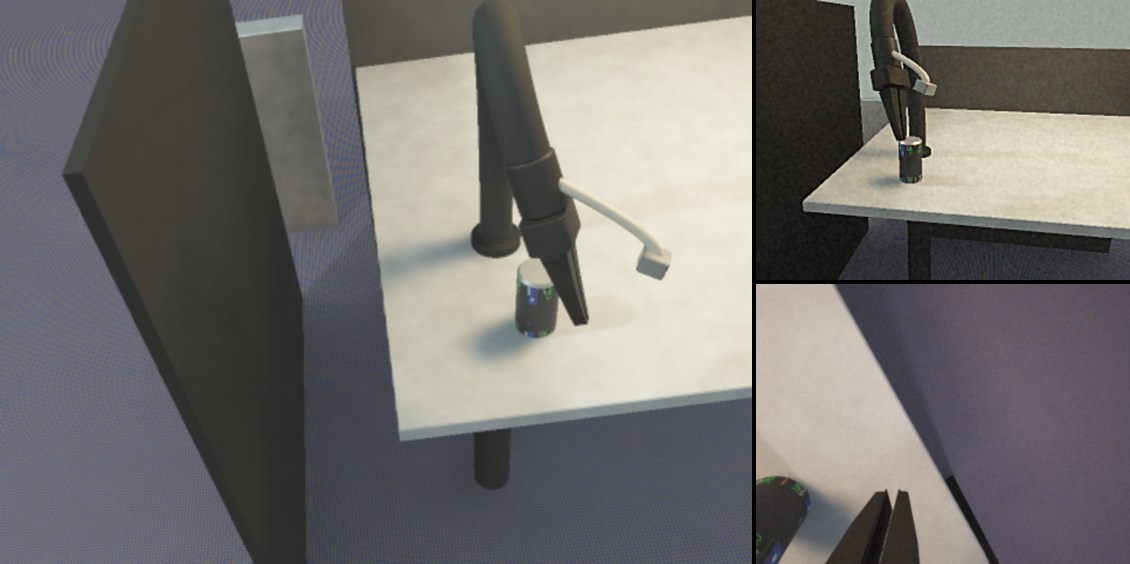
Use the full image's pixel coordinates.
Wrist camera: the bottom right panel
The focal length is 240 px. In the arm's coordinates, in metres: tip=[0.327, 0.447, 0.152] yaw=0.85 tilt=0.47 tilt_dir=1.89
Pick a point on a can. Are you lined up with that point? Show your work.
Can: at (759, 522)
Where the gripper would land: (896, 424)
Offset right in the picture ≈ -0.110 m
Offset up in the picture ≈ -0.057 m
Picture right, in the arm's axes = (cos(yaw), sin(yaw)) = (cos(0.85), sin(0.85)) = (0.660, 0.751)
Picture up, in the arm's axes = (-sin(yaw), cos(yaw)) = (-0.751, 0.660)
Move = offset right * picture right + offset up * picture up = -0.110 * (0.660, 0.751) + (-0.057) * (-0.751, 0.660) = (-0.030, -0.120) m
Target = tip + move = (0.327, 0.447) + (-0.030, -0.120) = (0.297, 0.327) m
Length of the move = sqrt((-0.030)^2 + (-0.120)^2) = 0.124 m
Lined up (within 0.02 m)? 0.124 >= 0.02, so no
